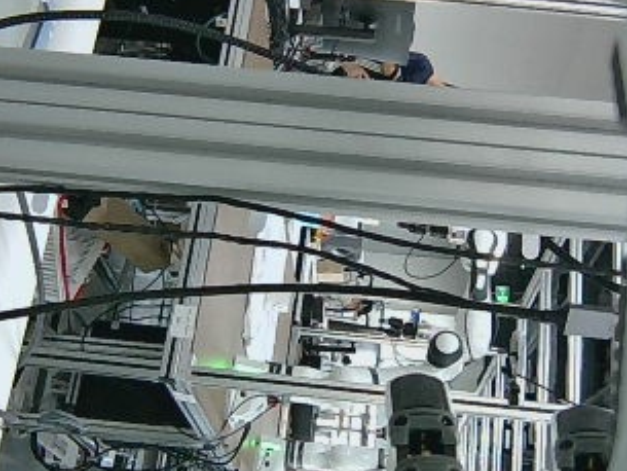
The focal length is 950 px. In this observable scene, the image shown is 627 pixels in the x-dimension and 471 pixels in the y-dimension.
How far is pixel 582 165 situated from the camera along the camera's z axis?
435 millimetres

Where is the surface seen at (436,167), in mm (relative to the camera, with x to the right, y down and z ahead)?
(57, -31, 441)

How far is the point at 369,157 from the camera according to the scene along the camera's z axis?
44.2 cm

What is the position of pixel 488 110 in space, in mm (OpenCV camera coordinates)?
(82, -59, 449)

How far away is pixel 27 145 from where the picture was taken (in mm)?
452

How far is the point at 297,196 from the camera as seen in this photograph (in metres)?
0.450

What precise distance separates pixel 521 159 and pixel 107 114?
19.3 cm

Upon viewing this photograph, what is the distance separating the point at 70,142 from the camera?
450 millimetres

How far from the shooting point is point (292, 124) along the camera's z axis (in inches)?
17.66

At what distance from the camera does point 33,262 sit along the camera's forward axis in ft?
3.853

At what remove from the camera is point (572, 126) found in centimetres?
44.9

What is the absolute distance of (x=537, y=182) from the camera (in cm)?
43.9

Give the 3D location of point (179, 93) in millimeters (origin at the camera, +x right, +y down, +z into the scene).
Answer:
(-64, -68, 462)
